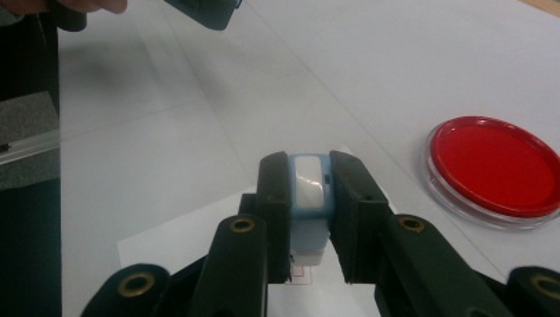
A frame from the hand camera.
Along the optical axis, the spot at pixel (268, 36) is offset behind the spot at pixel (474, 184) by 0.13 m.
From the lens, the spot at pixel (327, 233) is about 0.09 m away.
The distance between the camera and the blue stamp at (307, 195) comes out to 0.09 m.
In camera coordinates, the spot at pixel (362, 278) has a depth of 0.08 m.
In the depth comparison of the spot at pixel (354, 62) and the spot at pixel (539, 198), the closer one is the spot at pixel (539, 198).
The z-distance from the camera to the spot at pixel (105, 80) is 0.25 m.
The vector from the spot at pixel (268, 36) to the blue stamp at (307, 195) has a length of 0.25 m.
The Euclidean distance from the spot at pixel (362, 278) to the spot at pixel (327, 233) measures 0.02 m.
